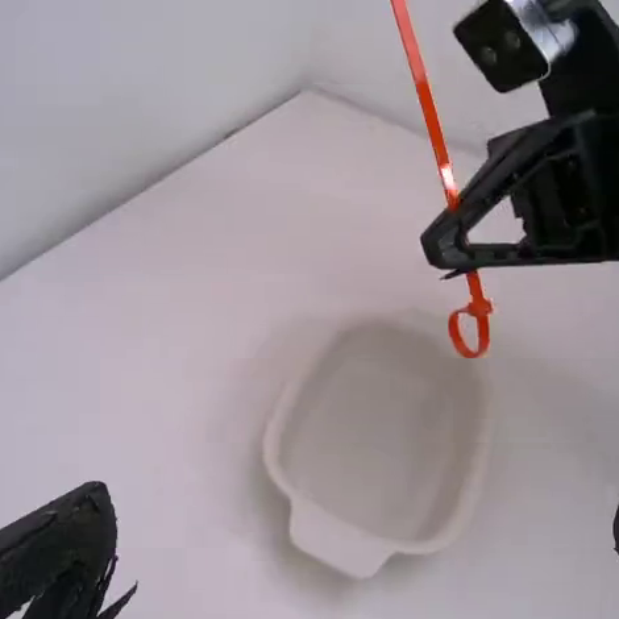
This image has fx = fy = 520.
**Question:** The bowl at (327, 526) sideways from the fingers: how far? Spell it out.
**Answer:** Two centimetres left

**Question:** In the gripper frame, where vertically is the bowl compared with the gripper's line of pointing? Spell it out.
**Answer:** Sixteen centimetres down

